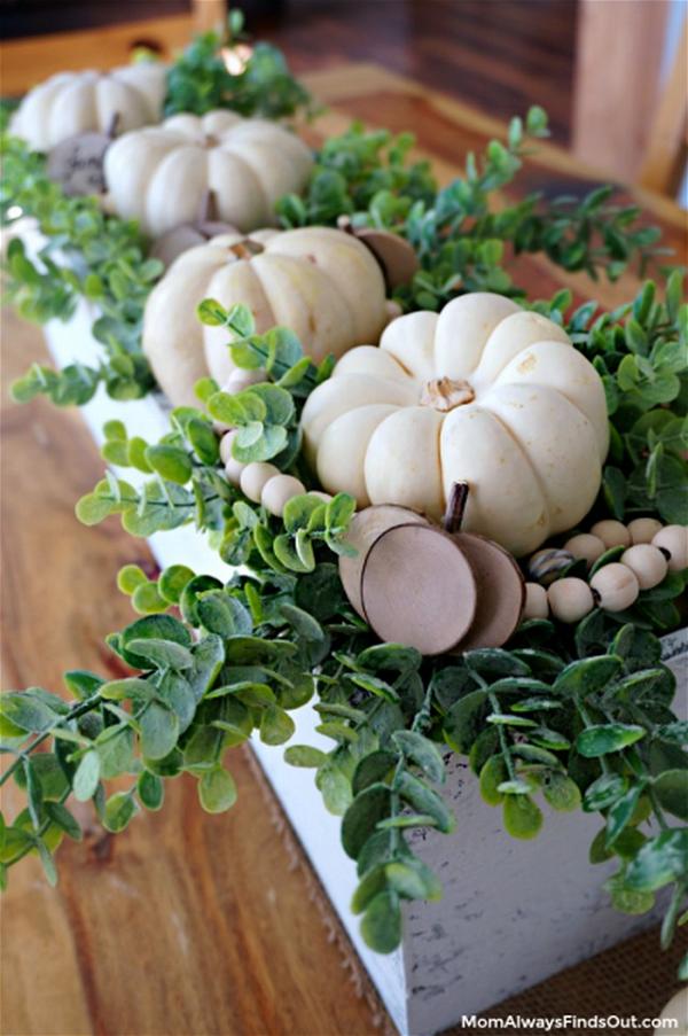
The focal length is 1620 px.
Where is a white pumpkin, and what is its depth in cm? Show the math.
Location: (466, 421)
Opposite edges: (307, 403), (606, 435)
Apparent span = √((606 − 307)² + (435 − 403)²) = 301 px
Actual span ≈ 8.4 cm
Depth = focal length × actual span / apparent span = 1620 × 8.4 / 301 = 45.2 cm
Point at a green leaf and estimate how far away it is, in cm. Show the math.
Location: (364, 817)
Opposite edges: (345, 851), (382, 784)
Apparent span = √((382 − 345)² + (851 − 784)²) = 77 px
Actual span ≈ 1.8 cm
Depth = focal length × actual span / apparent span = 1620 × 1.8 / 77 = 37.9 cm
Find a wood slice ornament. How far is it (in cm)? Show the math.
Location: (431, 579)
Opposite edges: (349, 540), (518, 618)
Apparent span = √((518 − 349)² + (618 − 540)²) = 186 px
Actual span ≈ 4.8 cm
Depth = focal length × actual span / apparent span = 1620 × 4.8 / 186 = 41.8 cm
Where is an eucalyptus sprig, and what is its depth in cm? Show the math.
Location: (467, 213)
Opposite edges: (281, 200), (663, 251)
Apparent span = √((663 − 281)² + (251 − 200)²) = 385 px
Actual span ≈ 15.6 cm
Depth = focal length × actual span / apparent span = 1620 × 15.6 / 385 = 65.6 cm
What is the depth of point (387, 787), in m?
0.372
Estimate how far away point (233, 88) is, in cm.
83.0
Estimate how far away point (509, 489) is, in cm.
43.9
